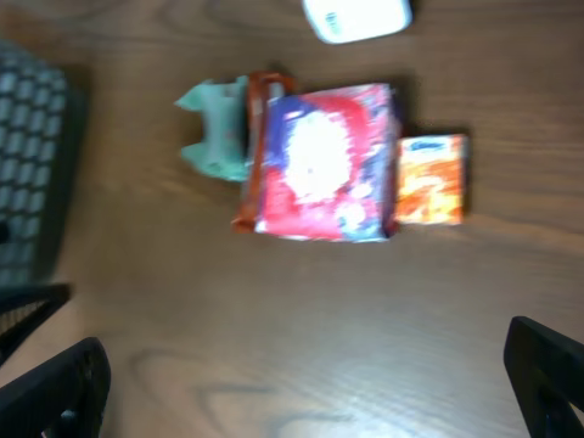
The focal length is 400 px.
The orange bar wrapper @ [432, 152] lies ahead of the gripper tips, along the gripper axis, by 24.4 centimeters.
To reach the orange bar wrapper @ [432, 152], the hand has to go right.
